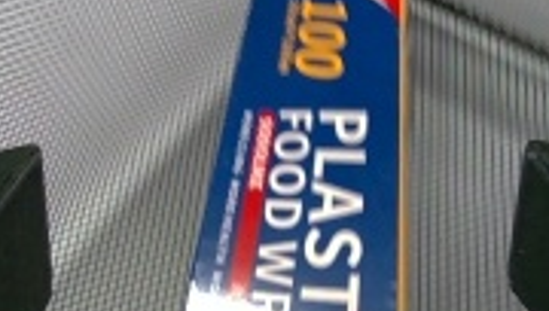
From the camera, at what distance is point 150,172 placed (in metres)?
0.287

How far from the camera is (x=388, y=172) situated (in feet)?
0.580

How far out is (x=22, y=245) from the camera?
8.4 centimetres

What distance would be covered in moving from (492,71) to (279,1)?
0.378ft

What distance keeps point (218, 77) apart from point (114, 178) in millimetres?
66

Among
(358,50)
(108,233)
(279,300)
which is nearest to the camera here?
(279,300)

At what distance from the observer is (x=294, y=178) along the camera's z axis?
179 mm

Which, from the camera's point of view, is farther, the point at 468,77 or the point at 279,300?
the point at 468,77

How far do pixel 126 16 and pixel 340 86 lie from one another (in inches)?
4.45

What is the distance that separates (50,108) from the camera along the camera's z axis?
0.897ft

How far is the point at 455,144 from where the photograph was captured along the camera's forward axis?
10.97 inches

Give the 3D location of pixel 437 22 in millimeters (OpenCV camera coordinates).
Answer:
(73, -60, 302)

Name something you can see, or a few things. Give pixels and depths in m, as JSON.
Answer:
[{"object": "box", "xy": [327, 150], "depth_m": 0.183}]

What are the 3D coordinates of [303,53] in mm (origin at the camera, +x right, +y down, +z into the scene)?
(9, -32, 207)

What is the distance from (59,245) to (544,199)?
0.227 meters

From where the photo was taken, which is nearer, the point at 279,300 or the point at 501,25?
the point at 279,300

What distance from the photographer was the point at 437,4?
0.974 feet

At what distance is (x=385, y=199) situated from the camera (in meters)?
0.171
